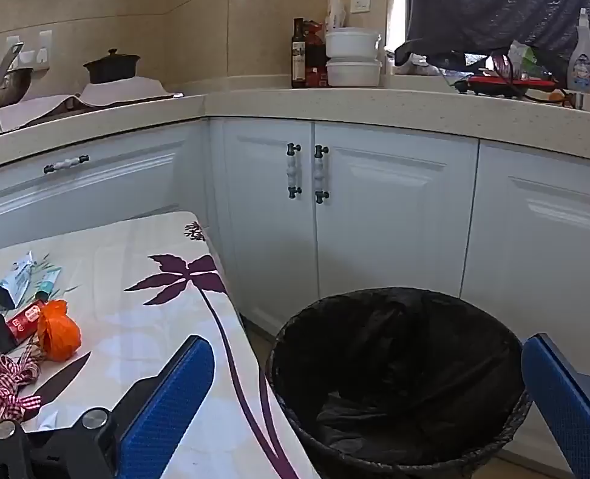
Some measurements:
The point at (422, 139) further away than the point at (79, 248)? Yes
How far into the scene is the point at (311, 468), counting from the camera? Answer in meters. 0.182 m
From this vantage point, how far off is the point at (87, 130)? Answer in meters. 0.751 m
